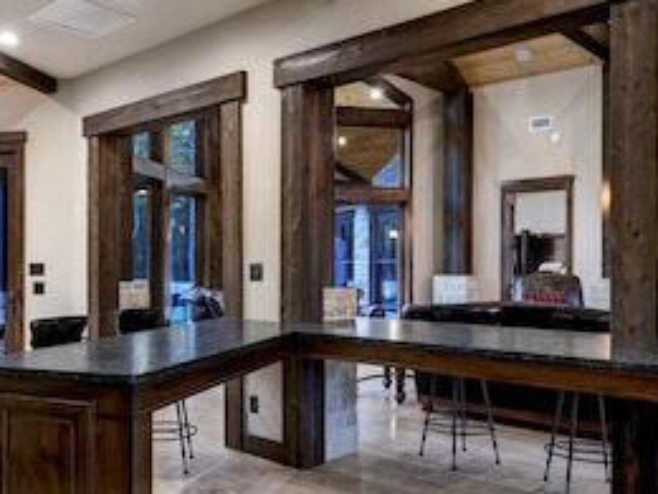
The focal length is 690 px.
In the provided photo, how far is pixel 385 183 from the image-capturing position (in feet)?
30.6

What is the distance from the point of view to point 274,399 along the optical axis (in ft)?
13.7

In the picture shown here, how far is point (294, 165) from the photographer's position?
412 cm

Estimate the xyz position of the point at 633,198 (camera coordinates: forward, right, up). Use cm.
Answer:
(290, 117, 19)

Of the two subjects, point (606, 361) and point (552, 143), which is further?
point (552, 143)

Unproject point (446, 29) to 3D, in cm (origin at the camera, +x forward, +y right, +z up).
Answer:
(349, 55, 107)

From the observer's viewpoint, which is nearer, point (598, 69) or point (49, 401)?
point (49, 401)

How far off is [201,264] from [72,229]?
11.4 feet

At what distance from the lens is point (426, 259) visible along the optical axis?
8.93 meters

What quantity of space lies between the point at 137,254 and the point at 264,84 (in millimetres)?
3737

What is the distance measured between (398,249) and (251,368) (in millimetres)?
6204

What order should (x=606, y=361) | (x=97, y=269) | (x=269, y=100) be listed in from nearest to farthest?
(x=606, y=361) → (x=269, y=100) → (x=97, y=269)

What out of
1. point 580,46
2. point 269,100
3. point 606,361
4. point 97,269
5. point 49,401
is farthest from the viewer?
point 580,46

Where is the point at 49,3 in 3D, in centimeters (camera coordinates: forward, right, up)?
(426, -183, 157)

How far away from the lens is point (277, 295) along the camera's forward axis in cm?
420

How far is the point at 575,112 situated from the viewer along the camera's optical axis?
8.55 metres

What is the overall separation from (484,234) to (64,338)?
224 inches

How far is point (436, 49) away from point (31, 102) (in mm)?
4037

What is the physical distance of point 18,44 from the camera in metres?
5.03

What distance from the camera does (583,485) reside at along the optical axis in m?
3.95

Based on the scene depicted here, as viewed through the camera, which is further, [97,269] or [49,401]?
[97,269]

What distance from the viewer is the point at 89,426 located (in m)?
2.07

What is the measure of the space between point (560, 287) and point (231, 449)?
4.87 m
